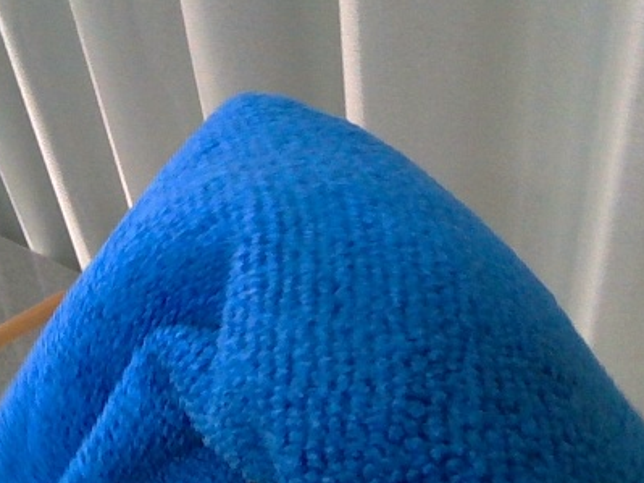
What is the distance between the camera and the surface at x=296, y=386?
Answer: 6.4 cm.
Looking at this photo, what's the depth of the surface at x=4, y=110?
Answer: 75.5 cm.
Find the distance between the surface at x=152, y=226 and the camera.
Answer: 8.9 cm.
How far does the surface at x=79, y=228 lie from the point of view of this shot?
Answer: 74.6 cm.
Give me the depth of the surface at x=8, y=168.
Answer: 81.0 cm.
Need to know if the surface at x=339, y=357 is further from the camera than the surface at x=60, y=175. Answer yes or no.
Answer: No.
